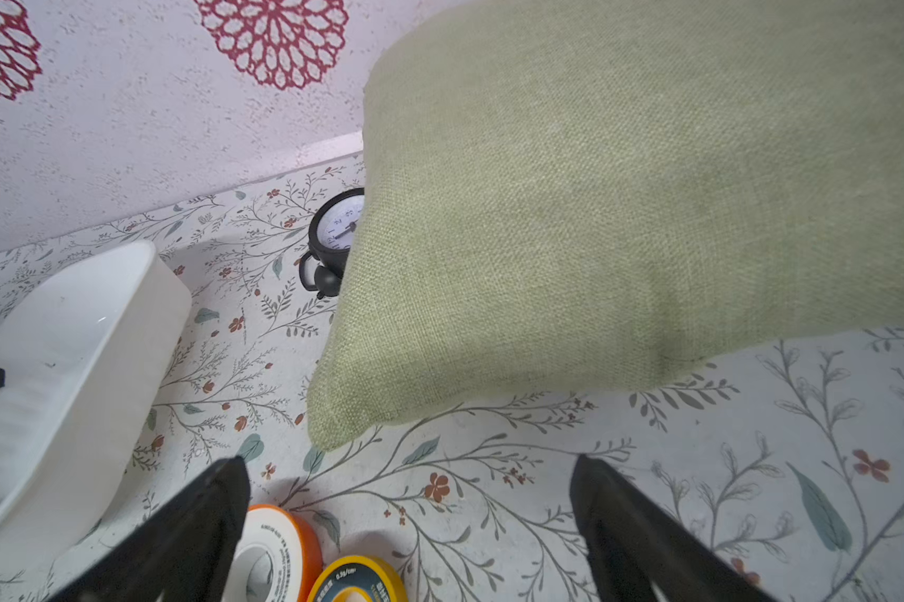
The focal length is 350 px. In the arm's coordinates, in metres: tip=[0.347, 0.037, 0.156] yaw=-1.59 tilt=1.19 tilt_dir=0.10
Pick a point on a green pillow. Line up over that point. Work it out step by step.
Green pillow: pixel (642, 143)
Going straight down, the gripper lands at: (479, 547)
Gap right in the image ≈ 0.108 m
Gap up in the image ≈ 0.130 m
Image right, in the arm's axes = (cos(yaw), sin(yaw)) = (cos(-1.59), sin(-1.59)) = (-0.019, -1.000)
Image up, in the arm's axes = (-sin(yaw), cos(yaw)) = (1.000, -0.019)
Move = gap right · image right + gap up · image up = 0.108 · (-0.019, -1.000) + 0.130 · (1.000, -0.019) = (0.128, -0.110) m
Goal = tip + move = (0.347, 0.037) + (0.128, -0.110) = (0.475, -0.073) m
Length of the move = √(0.128² + (-0.110)²) = 0.169 m
Already lined up (within 0.02 m)? 0.169 ≥ 0.02, so no
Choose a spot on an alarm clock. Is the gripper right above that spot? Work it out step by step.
Alarm clock: pixel (334, 222)
Going straight down, the gripper lands at: (479, 547)
Gap right in the image ≈ -0.110 m
Gap up in the image ≈ 0.246 m
Image right, in the arm's axes = (cos(yaw), sin(yaw)) = (cos(-1.59), sin(-1.59)) = (-0.019, -1.000)
Image up, in the arm's axes = (-sin(yaw), cos(yaw)) = (1.000, -0.019)
Move = gap right · image right + gap up · image up = -0.110 · (-0.019, -1.000) + 0.246 · (1.000, -0.019) = (0.248, 0.105) m
Goal = tip + move = (0.347, 0.037) + (0.248, 0.105) = (0.595, 0.142) m
Length of the move = √(0.248² + 0.105²) = 0.269 m
Lined up (within 0.02 m)? 0.269 ≥ 0.02, so no
